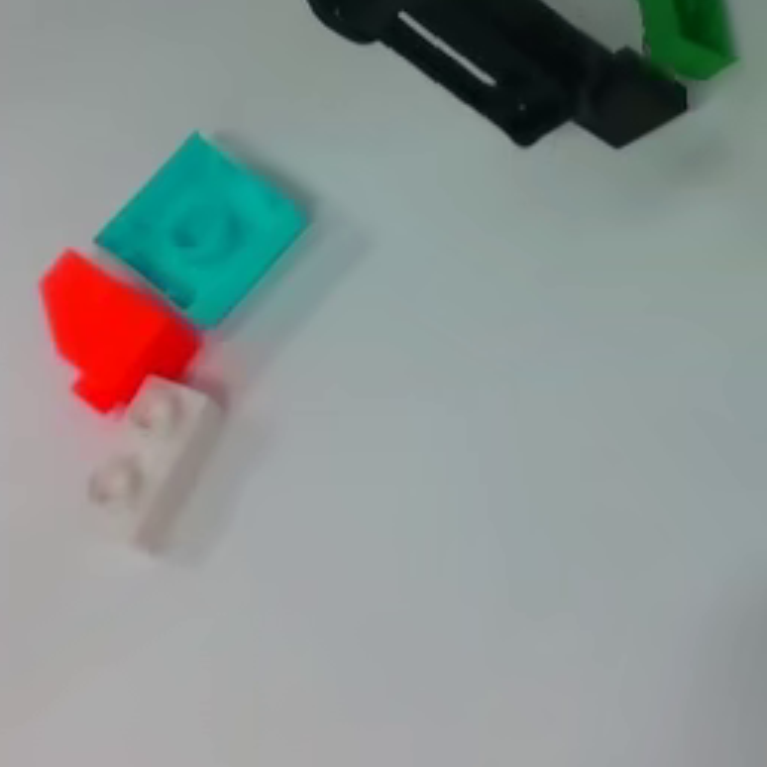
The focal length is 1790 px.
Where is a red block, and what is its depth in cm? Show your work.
Location: (120, 337)
Edges: (44, 307), (170, 380)
Span in the image = sqrt((170 - 44)**2 + (380 - 307)**2) = 146 px
Actual span ~ 3.0 cm
Depth = focal length * actual span / span in the image = 1790 * 3.0 / 146 = 36.8 cm
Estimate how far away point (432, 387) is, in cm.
35.6
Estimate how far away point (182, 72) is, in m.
0.412
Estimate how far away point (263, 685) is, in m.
0.335
